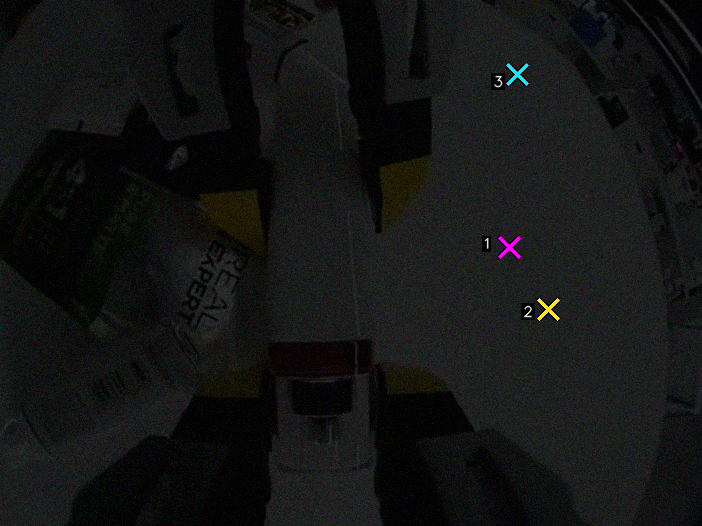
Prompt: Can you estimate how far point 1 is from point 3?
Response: 0.296 m

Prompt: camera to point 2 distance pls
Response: 0.204 m

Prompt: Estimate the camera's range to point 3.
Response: 0.315 m

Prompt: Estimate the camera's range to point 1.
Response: 0.200 m

